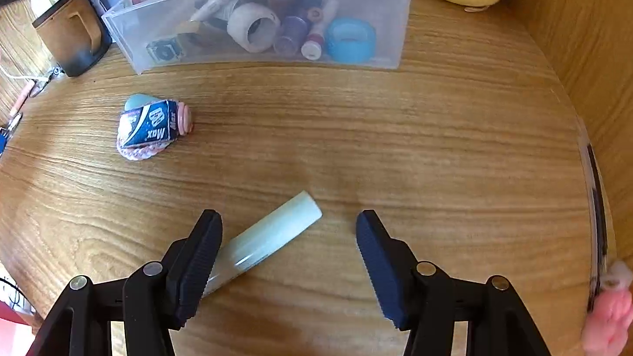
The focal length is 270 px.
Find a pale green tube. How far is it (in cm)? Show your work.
Position in the image: (265, 240)
Endpoints: (246, 229), (266, 259)
Size in pixels = √((266 - 246)² + (259 - 229)²) = 36 px
Real size ≈ 1.7 cm
Distance = focal length · real size / size in pixels = 270 · 1.7 / 36 = 12.8 cm
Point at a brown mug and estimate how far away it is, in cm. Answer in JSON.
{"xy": [69, 35], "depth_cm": 24.2}
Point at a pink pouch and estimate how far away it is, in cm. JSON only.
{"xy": [138, 153], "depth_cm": 17.1}
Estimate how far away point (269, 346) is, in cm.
9.8
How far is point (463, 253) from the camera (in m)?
0.10
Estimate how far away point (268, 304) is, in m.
0.11
